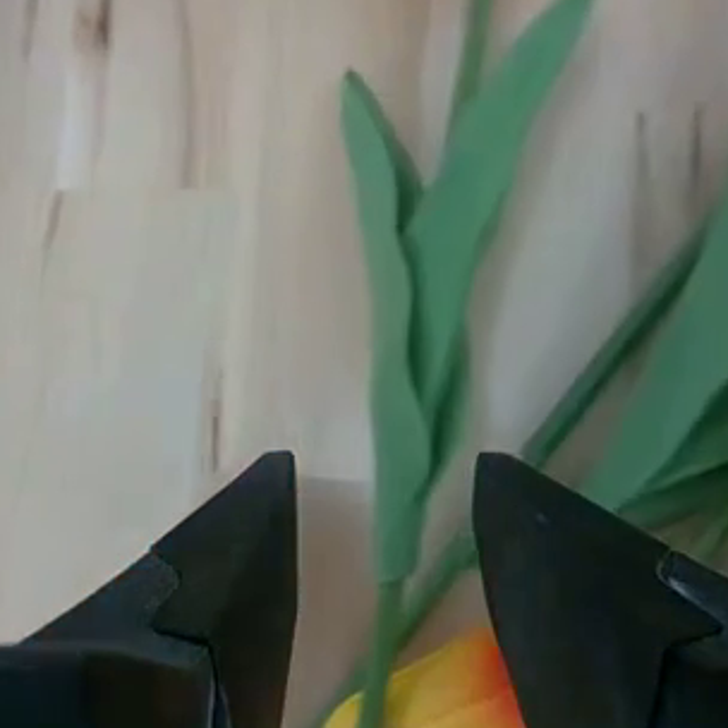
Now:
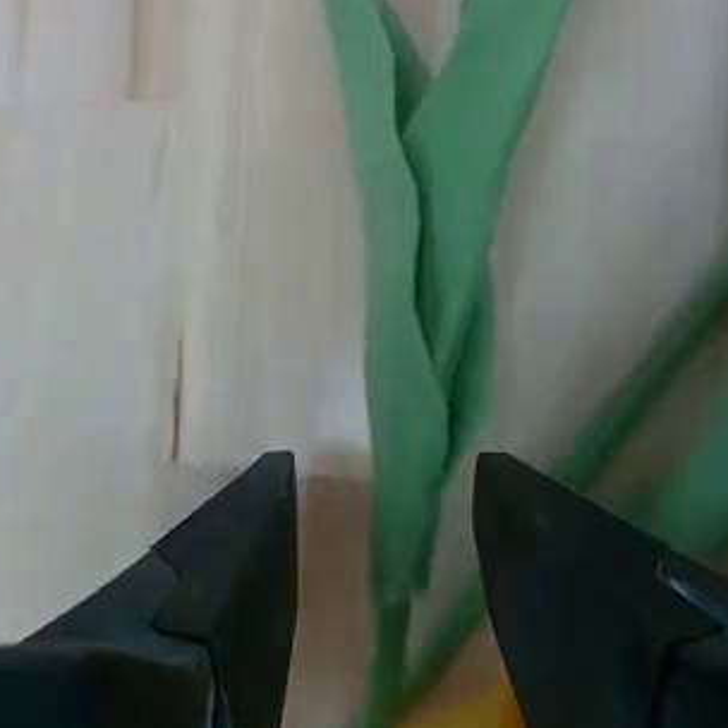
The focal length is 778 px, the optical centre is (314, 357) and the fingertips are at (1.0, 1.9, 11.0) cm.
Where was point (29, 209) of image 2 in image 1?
[102, 271]
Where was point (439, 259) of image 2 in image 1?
[427, 327]
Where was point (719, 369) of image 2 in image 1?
[627, 404]
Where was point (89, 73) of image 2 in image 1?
[151, 167]
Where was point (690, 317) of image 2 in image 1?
[602, 363]
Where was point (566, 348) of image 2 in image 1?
[515, 390]
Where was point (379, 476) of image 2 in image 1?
[377, 488]
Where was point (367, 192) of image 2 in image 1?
[372, 274]
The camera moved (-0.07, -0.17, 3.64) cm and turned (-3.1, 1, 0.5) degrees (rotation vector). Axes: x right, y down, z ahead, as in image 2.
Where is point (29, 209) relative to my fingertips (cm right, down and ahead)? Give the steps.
Same point in image 1: (102, 271)
Lens distortion: small
Without the rotation = (102, 271) rotated by (3.1, -1, -0.5) degrees = (85, 229)
Disparity in x = 85 - 29 = 56 px
Pixels from centre = 85 - 314 = -229 px
Depth = (focal length * move right - pixels from centre * move ahead) / disparity = (778 * (-0.07) - (-229) * 3.64) / 56 = (-54.46 - (-833.56)) / 56 = 779.1 / 56 = 13.9 cm
Right of the camera = (x - centre x) * depth / focal length = (29 - 314) * 13.9 / 778 = -5.1 cm
Down from the camera = (y - centre y) * depth / focal length = (209 - 357) * 13.9 / 778 = -2.6 cm
From the fingertips = (right, down, depth) - fingertips = (-5.1, -2.6, 13.9) - (1.0, 1.9, 11.0) = (-6.1, -4.5, 2.9) cm
Between the fingers? no
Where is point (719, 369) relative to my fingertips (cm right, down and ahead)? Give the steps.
Same point in image 1: (627, 404)
Lens distortion: small
Without the rotation = (627, 404) rotated by (3.1, -1, -0.5) degrees = (611, 359)
Disparity in x = 611 - 719 = -108 px
Pixels from centre = 611 - 314 = 297 px
Depth = (focal length * move right - pixels from centre * move ahead) / disparity = (778 * (-0.07) - 297 * 3.64) / (-108) = (-54.46 - 1081.08) / (-108) = -1135.54 / (-108) = 10.5 cm
Right of the camera = (x - centre x) * depth / focal length = (719 - 314) * 10.5 / 778 = 5.5 cm
Down from the camera = (y - centre y) * depth / focal length = (369 - 357) * 10.5 / 778 = 0.2 cm
From the fingertips = (right, down, depth) - fingertips = (5.5, 0.2, 10.5) - (1.0, 1.9, 11.0) = (4.5, -1.7, -0.5) cm
Between the fingers? maybe
